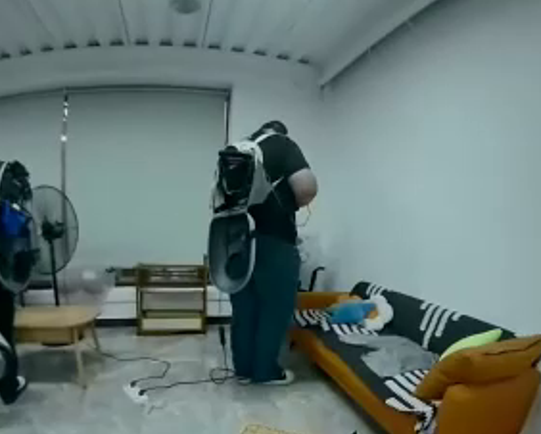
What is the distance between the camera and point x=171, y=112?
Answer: I'd say 3186 mm.
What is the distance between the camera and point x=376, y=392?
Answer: I'd say 1165 mm.
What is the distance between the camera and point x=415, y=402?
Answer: I'd say 995 mm.
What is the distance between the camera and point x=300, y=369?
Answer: I'd say 2001 mm.
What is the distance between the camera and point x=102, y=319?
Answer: I'd say 2661 mm.
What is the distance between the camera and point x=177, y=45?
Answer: I'd say 3032 mm.
